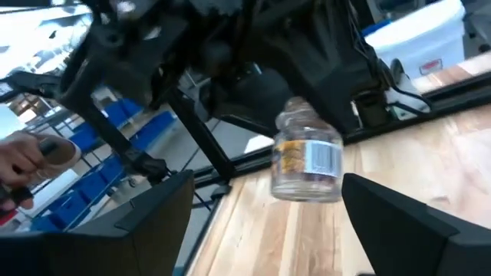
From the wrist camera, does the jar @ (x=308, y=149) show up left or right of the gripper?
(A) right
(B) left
A

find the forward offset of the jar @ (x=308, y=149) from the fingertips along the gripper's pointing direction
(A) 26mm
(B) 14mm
A

